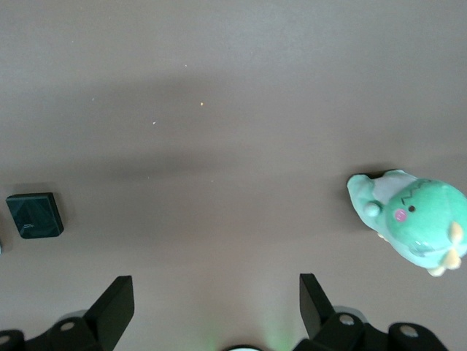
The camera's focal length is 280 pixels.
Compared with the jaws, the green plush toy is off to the right.
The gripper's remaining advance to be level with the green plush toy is 18.9 cm.
